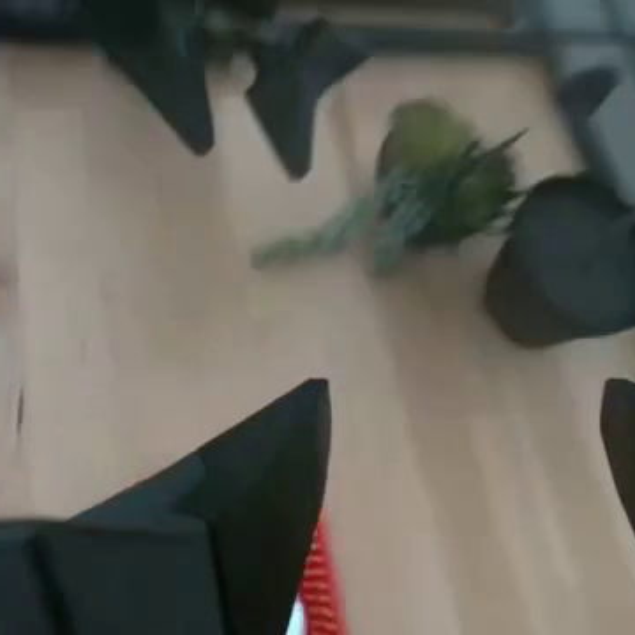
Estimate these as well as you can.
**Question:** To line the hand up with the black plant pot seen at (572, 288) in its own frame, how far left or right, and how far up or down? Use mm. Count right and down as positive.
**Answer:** [105, 62]

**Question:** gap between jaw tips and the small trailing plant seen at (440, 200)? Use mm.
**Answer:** 314

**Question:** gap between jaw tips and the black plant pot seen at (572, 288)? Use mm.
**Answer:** 302

